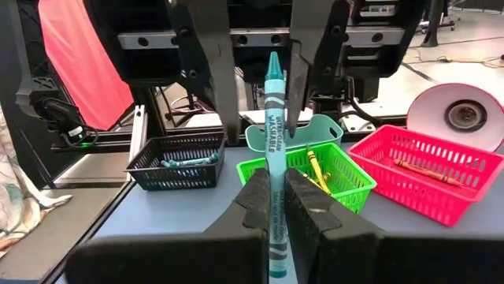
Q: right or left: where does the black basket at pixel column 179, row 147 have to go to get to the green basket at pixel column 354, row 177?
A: Right
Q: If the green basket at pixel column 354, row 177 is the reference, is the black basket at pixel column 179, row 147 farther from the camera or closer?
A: Farther
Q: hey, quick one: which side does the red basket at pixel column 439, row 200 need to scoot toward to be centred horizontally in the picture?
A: Left
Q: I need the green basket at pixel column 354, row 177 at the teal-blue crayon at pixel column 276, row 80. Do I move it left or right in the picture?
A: Left
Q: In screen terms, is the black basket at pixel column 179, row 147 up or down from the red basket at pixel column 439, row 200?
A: Up
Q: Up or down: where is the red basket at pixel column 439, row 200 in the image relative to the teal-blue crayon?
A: Down
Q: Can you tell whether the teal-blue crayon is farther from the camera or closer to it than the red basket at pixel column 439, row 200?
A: Closer
